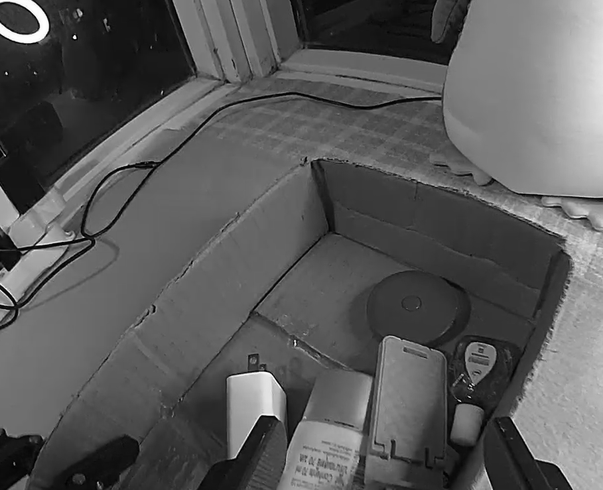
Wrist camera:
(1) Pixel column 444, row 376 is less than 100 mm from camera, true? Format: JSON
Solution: {"estimate": false}
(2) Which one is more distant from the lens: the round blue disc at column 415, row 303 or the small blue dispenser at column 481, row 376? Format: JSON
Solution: {"estimate": "round blue disc"}
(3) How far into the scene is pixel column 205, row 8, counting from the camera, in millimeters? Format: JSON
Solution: {"estimate_mm": 480}
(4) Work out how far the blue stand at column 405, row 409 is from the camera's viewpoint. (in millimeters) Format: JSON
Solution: {"estimate_mm": 164}
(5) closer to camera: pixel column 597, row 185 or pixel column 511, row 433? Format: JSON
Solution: {"estimate": "pixel column 511, row 433"}
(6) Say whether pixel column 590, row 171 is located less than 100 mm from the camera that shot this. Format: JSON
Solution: {"estimate": false}
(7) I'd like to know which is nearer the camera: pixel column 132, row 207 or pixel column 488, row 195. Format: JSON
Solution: {"estimate": "pixel column 488, row 195"}
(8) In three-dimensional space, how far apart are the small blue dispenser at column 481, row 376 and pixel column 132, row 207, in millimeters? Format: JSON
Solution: {"estimate_mm": 364}
